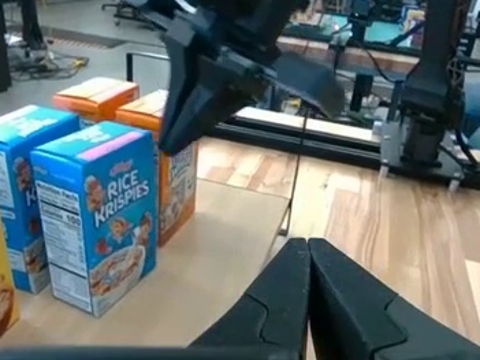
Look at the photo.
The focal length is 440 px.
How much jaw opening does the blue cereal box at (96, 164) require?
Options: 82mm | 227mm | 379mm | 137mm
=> 82mm
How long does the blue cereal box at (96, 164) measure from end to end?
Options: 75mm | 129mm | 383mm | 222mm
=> 129mm
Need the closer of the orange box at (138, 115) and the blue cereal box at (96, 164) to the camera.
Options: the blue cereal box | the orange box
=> the blue cereal box
